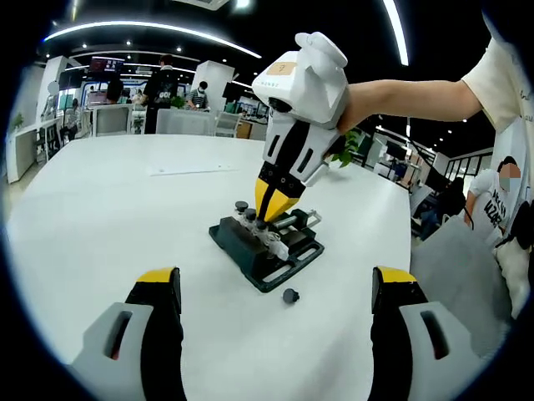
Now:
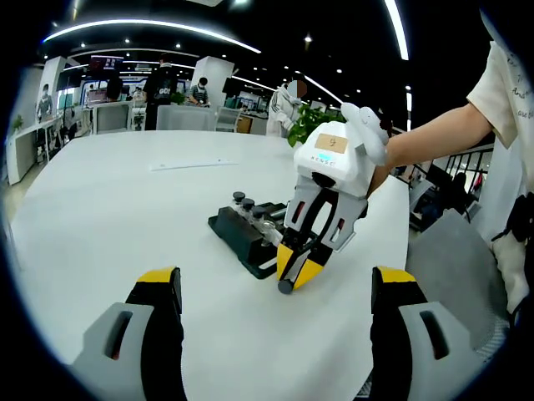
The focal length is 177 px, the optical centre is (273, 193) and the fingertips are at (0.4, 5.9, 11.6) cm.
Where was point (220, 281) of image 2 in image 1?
[223, 293]
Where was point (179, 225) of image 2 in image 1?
[179, 233]
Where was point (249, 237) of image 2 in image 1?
[252, 249]
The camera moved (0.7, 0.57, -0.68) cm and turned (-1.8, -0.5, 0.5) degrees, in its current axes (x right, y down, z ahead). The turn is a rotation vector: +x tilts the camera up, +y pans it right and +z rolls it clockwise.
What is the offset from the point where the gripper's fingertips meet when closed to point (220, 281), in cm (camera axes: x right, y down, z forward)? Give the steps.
Match in image 1: (223, 293)
Lens distortion: too large to triangulate
Depth by eye: about 18.5 cm
Right of the camera: about -6.2 cm
Down from the camera: about 10.4 cm
Offset = (right, down, depth) - fingertips = (-6.2, 10.4, 18.5) - (0.4, 5.9, 11.6) = (-6.6, 4.5, 6.9) cm
Between the fingers? no
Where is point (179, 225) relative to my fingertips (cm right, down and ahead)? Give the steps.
Match in image 1: (179, 233)
Lens distortion: too large to triangulate
Depth by eye: about 25.0 cm
Right of the camera: about -14.9 cm
Down from the camera: about 5.0 cm
Offset = (right, down, depth) - fingertips = (-14.9, 5.0, 25.0) - (0.4, 5.9, 11.6) = (-15.3, -0.9, 13.4) cm
Between the fingers? no
